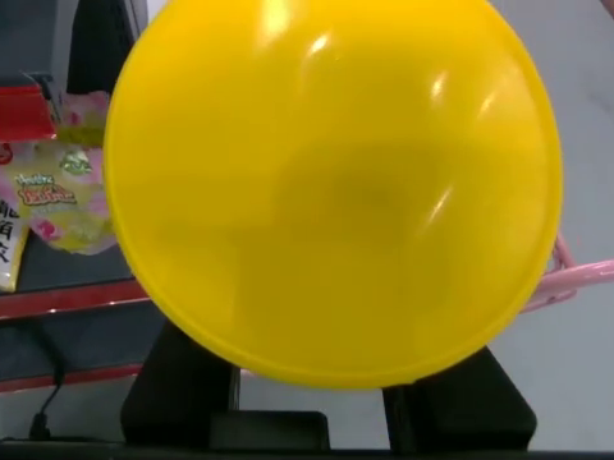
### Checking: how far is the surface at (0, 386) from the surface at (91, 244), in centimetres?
roughly 59.3 cm

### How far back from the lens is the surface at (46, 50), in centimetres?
Close to 28.3 cm.

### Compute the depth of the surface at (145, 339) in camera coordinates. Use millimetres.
The depth is 992 mm.

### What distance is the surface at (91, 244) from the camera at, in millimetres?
630 mm.

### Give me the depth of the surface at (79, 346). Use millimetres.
It's 959 mm away.

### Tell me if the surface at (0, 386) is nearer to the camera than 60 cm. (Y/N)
N

